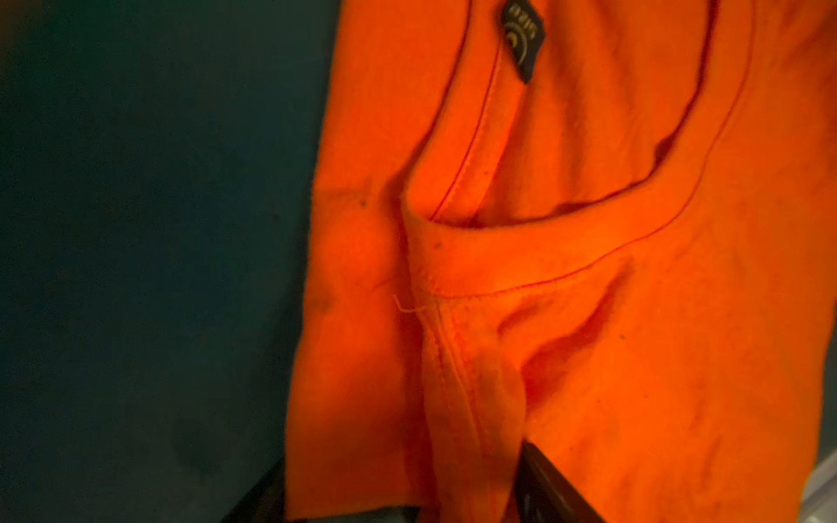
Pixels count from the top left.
Q: What is the separation between the fingertips and the orange t-shirt at pixel (571, 284)? (Unit: m)
A: 0.069 meters
